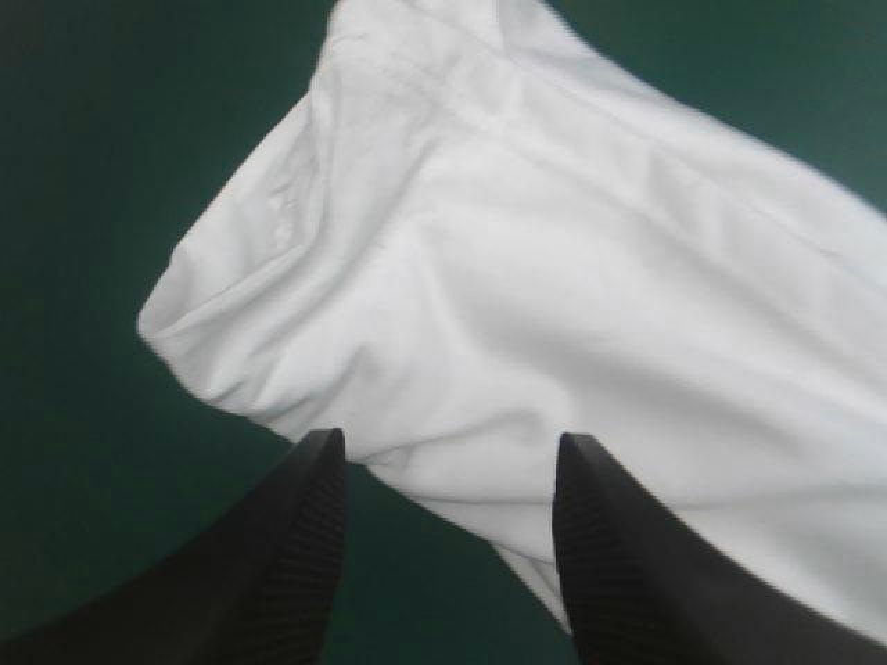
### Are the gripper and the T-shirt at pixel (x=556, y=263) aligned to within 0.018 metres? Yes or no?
No.

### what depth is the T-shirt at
About 0.230 metres.

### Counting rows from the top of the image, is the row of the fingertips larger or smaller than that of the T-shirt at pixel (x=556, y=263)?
Larger.

